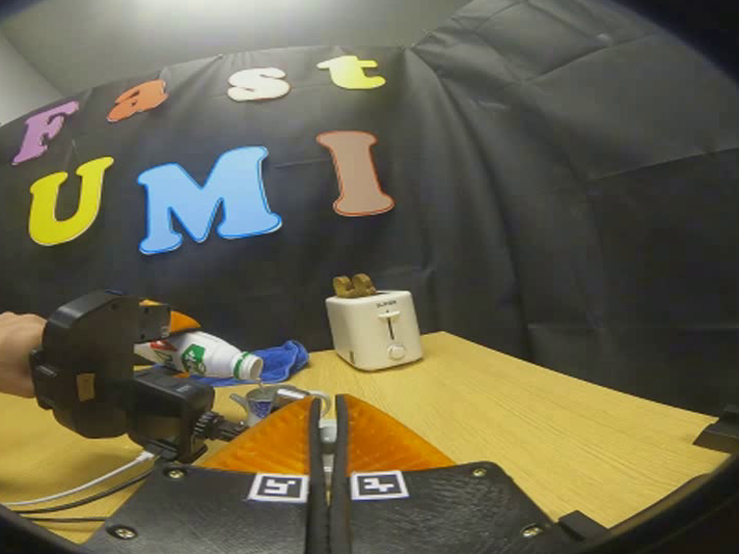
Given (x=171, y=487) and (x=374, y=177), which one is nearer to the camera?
(x=171, y=487)

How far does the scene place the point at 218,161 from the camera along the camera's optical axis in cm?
73.3

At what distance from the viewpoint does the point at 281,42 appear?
2.910 feet

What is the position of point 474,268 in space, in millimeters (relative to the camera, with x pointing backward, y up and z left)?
(-746, 23, -250)

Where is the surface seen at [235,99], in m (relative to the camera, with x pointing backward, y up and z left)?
(-0.776, 0.603, 0.367)

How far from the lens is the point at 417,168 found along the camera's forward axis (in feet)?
2.679

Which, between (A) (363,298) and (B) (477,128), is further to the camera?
(B) (477,128)

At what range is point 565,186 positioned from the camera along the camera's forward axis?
0.561 meters

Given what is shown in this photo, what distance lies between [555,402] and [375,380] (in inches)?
11.69

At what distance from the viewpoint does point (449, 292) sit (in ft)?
2.607

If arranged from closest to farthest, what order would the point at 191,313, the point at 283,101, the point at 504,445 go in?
the point at 504,445 → the point at 191,313 → the point at 283,101

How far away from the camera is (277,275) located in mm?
747

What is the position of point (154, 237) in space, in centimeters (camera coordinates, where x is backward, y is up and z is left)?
(-68.0, 11.6, 52.6)

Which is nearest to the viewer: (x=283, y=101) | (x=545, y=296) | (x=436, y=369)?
(x=436, y=369)

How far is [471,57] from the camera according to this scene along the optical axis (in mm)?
723

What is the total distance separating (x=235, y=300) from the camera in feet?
2.385

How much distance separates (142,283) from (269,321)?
0.344m

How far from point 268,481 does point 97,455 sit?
0.372 metres

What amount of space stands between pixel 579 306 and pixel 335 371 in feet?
1.625

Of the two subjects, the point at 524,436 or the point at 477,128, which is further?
the point at 477,128

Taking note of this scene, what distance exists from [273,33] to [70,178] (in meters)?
0.954

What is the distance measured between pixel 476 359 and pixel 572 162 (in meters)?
0.481

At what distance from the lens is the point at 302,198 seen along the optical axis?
760mm
